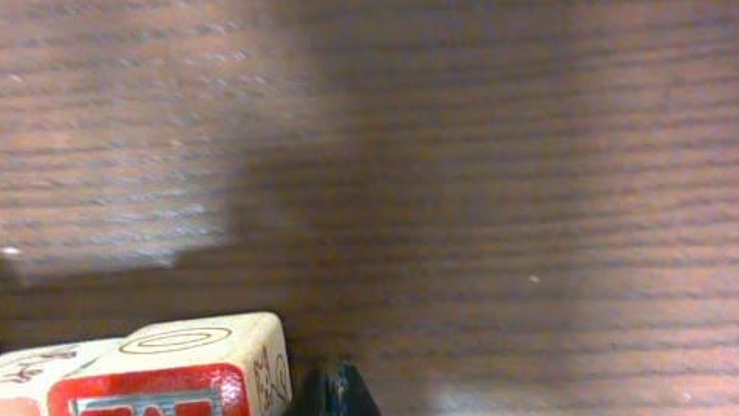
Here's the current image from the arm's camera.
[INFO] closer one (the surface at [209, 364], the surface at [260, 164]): surface at [209, 364]
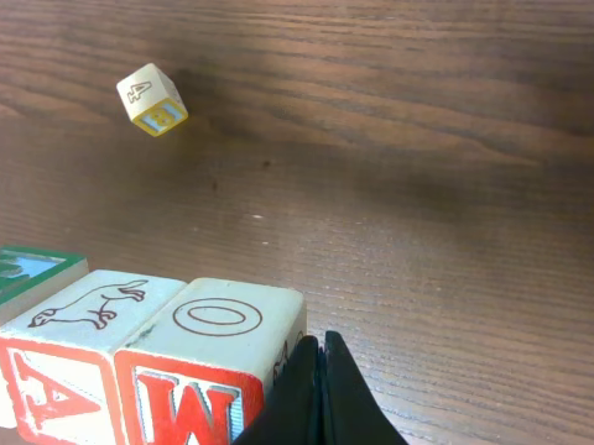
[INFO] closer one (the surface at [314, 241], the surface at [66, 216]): surface at [314, 241]
